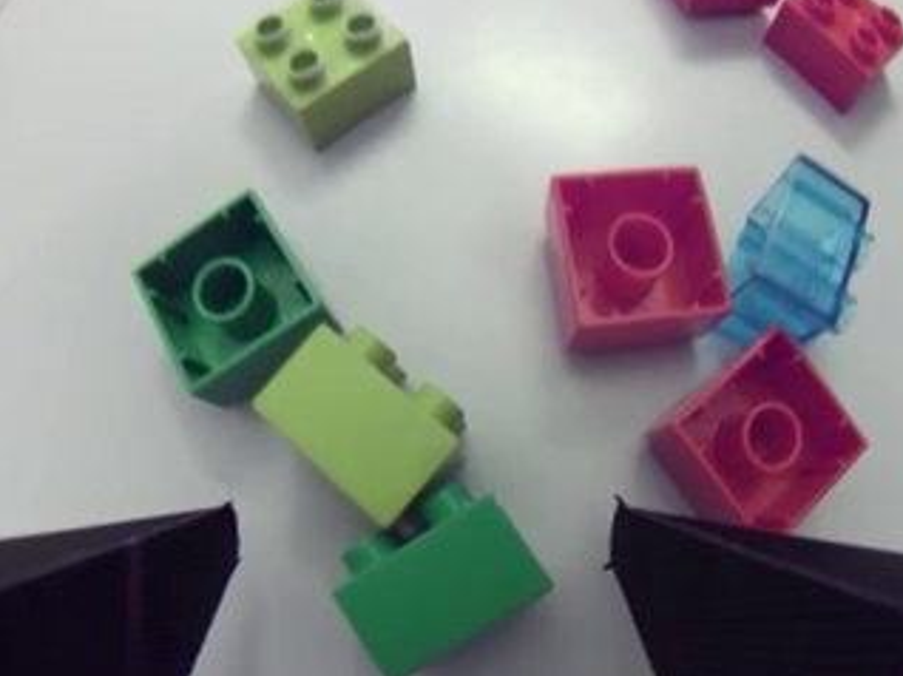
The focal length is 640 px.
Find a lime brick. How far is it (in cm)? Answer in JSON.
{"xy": [376, 433], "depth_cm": 10.5}
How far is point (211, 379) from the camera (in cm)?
11.8
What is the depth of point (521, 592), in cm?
9.7
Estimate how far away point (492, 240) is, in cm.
14.3
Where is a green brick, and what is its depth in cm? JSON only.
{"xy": [325, 52], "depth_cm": 13.7}
